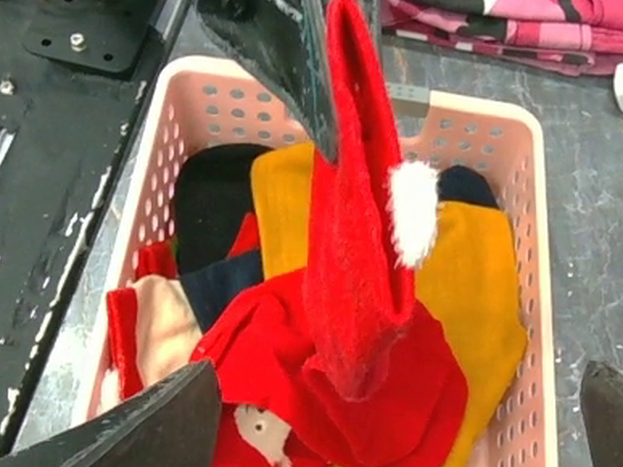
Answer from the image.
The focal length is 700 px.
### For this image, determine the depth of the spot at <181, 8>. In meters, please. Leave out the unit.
0.52

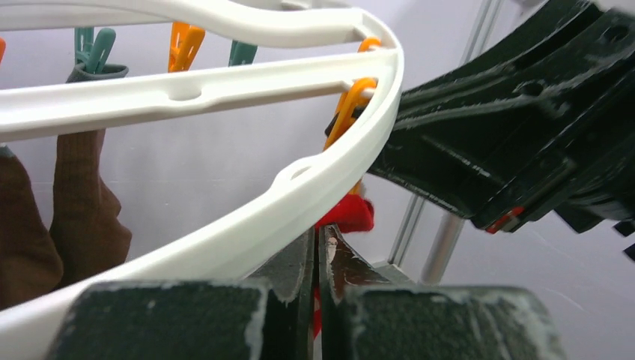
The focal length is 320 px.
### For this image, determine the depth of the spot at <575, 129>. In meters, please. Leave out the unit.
0.13

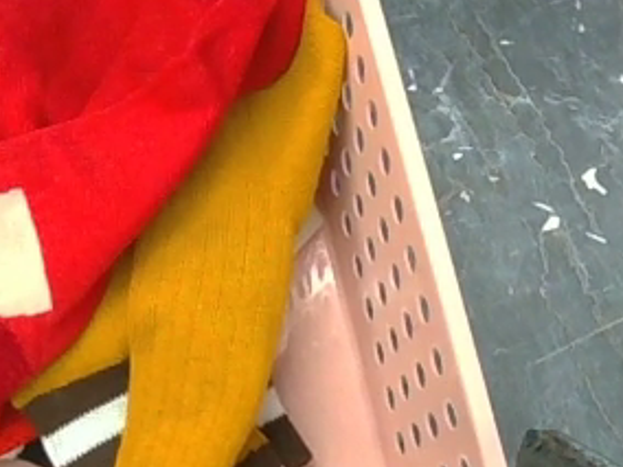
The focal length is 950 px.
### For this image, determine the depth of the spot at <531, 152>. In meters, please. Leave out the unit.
0.37

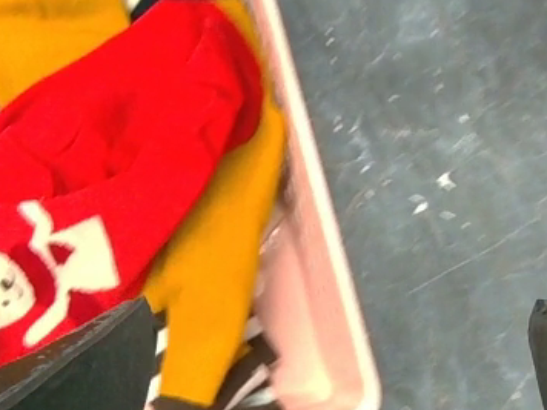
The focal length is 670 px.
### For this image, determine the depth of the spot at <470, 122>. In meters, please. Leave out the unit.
0.43

